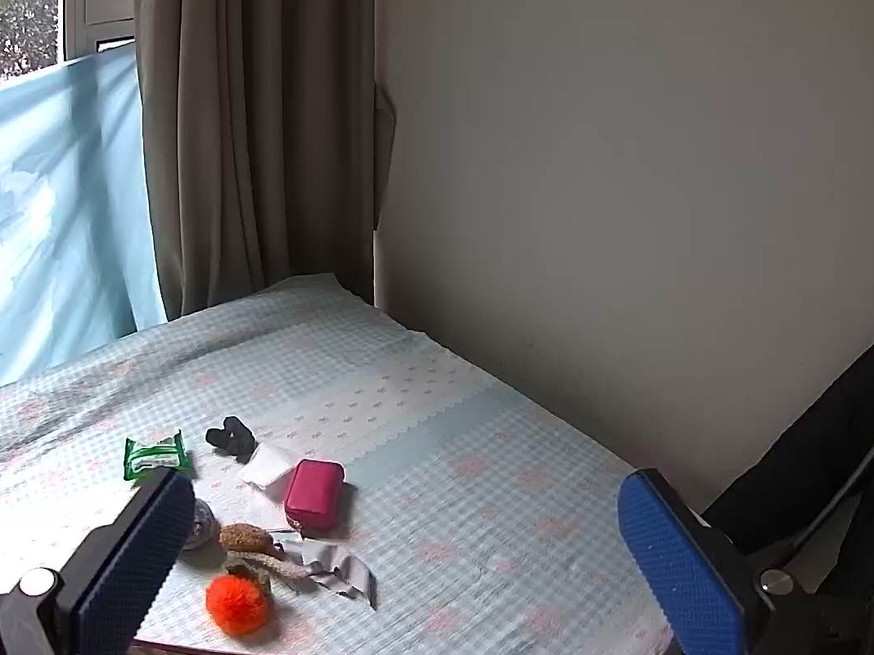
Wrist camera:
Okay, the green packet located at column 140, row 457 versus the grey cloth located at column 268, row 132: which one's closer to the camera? the green packet
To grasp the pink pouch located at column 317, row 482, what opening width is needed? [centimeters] 7.0 cm
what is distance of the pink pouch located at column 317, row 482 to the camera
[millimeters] 646 mm
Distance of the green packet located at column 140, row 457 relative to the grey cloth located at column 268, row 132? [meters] 0.735 m
